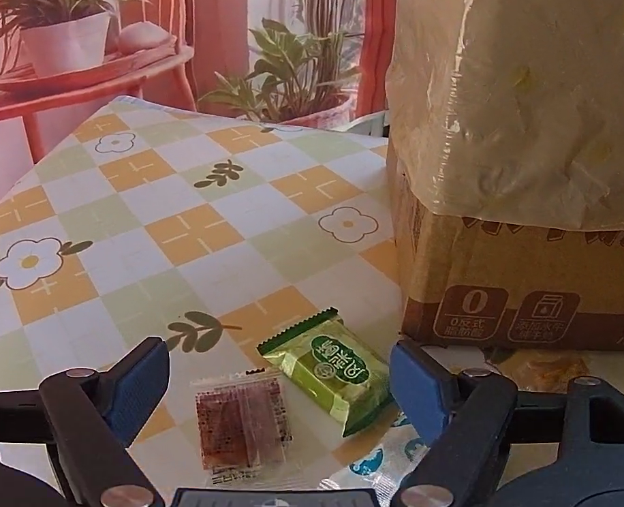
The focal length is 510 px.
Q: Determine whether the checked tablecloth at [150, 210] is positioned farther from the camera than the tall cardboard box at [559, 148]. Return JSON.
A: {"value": true}
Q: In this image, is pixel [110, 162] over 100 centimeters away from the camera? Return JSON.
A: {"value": false}
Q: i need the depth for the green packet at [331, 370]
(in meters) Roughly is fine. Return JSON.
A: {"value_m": 0.26}
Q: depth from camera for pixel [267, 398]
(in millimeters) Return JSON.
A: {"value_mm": 257}
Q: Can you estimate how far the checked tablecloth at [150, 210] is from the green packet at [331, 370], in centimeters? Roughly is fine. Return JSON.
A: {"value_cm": 20}
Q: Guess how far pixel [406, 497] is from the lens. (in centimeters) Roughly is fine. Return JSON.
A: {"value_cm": 6}
